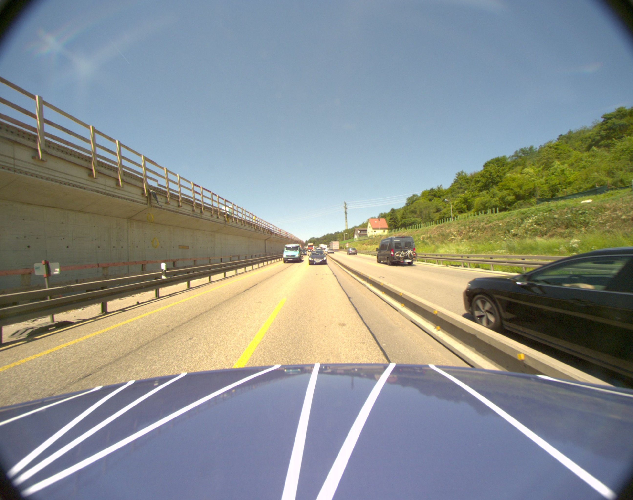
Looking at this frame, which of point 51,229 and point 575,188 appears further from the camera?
point 575,188

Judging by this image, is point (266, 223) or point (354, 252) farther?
point (354, 252)

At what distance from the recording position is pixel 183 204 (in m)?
14.2

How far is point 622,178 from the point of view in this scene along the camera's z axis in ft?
111

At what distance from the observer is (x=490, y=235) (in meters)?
30.1

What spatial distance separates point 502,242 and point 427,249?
11.6m

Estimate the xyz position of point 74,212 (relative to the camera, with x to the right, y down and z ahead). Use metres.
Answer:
(-9.58, -1.58, 8.74)

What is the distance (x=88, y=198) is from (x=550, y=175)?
69.4 meters

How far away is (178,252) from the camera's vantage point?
15345 mm

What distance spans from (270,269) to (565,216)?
2989 centimetres

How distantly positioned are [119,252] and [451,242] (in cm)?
3945

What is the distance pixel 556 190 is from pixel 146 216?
2513 inches

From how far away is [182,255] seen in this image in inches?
622

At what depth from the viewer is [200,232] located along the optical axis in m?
18.3

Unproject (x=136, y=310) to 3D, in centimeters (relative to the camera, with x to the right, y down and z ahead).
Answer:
(-558, 178, 685)

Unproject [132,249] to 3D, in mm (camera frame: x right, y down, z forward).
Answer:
(-9633, -165, 11545)

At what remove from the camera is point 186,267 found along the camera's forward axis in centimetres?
1360

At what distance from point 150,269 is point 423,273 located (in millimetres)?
16097

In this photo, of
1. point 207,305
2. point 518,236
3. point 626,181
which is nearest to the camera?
point 207,305

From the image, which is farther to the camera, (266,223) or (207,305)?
(266,223)

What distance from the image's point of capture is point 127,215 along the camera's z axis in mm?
10889

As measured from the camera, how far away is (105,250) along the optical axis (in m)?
10.1

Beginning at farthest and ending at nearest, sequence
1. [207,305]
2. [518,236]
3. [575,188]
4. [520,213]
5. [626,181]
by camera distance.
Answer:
[575,188], [626,181], [520,213], [518,236], [207,305]
